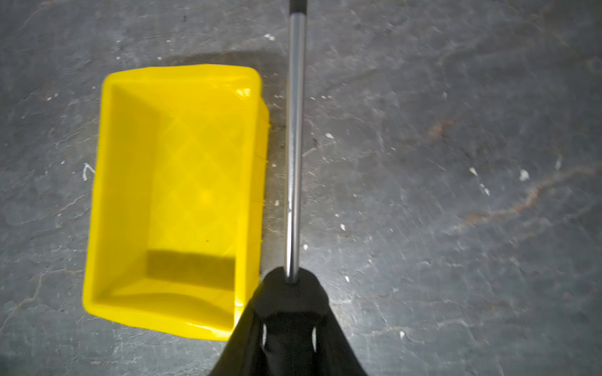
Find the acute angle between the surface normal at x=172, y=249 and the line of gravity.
1°
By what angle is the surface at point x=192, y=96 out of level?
83°
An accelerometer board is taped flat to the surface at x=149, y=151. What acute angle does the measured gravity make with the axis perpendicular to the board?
89°
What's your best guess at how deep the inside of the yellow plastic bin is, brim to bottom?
7 centimeters
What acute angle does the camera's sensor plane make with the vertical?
82°
